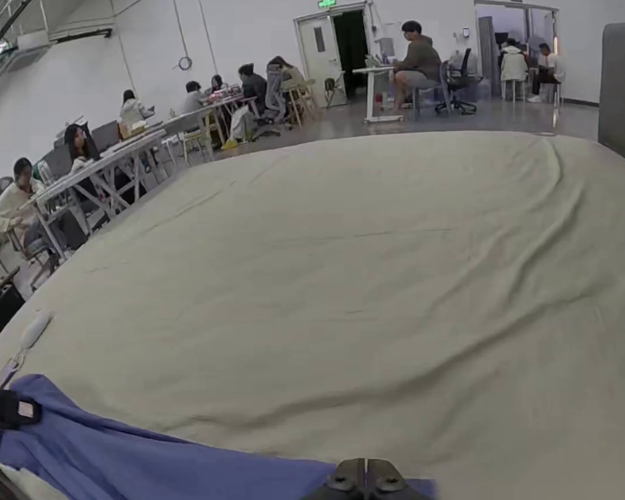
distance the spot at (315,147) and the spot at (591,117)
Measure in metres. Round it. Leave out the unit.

5.8

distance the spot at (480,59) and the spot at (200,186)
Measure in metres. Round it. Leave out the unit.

6.4

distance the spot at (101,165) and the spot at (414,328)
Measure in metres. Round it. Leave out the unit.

1.4

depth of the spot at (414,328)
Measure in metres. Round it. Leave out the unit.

0.4

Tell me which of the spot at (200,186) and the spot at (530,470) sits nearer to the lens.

spot at (530,470)

